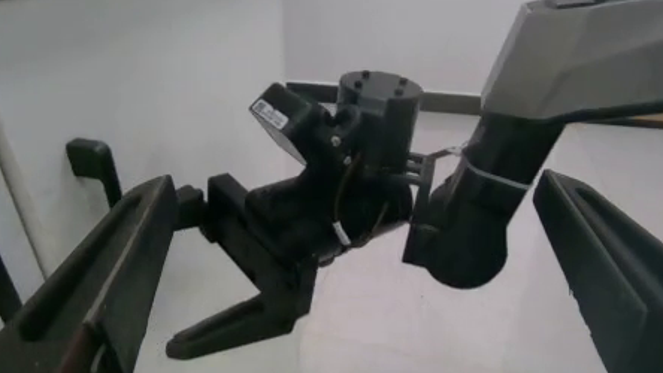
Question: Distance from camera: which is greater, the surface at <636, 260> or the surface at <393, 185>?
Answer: the surface at <393, 185>

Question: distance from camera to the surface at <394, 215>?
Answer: approximately 32.2 cm

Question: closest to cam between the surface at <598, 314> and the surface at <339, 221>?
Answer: the surface at <598, 314>

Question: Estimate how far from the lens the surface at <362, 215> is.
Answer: approximately 30.6 cm

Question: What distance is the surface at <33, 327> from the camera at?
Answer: approximately 7.8 cm

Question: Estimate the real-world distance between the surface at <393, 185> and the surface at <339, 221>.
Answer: approximately 4.4 cm

